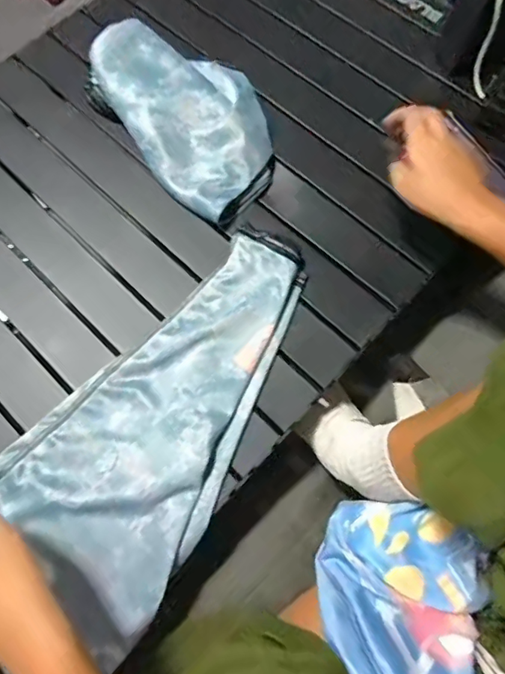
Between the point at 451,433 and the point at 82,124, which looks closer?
the point at 451,433

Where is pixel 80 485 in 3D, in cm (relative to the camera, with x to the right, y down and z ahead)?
(-15.9, 13.6, 43.6)

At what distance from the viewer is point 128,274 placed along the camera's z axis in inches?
20.28

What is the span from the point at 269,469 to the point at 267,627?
0.166 m

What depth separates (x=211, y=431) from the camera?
450 mm

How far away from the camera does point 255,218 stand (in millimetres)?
542

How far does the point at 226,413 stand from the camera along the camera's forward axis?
457mm

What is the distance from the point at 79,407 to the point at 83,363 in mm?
49

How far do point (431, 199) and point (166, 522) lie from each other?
0.381m

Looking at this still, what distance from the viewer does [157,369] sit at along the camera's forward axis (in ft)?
1.553

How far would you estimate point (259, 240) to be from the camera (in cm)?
50.7

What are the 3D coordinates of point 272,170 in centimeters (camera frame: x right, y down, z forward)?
(2.3, -19.5, 55.4)

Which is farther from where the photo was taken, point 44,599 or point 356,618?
point 356,618

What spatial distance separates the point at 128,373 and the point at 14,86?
1.419 ft

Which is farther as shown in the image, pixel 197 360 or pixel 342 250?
pixel 342 250

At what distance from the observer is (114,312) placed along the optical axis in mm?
499

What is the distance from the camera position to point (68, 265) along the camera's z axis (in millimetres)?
513

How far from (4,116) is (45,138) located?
0.066 m

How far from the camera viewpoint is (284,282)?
19.58 inches

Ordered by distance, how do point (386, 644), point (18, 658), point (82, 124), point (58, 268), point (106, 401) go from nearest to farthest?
point (18, 658)
point (386, 644)
point (106, 401)
point (58, 268)
point (82, 124)

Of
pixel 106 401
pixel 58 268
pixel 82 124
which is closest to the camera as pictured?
pixel 106 401

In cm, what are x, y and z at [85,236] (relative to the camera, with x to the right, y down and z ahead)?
(-19.0, -11.4, 52.8)

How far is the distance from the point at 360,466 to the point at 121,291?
302 millimetres
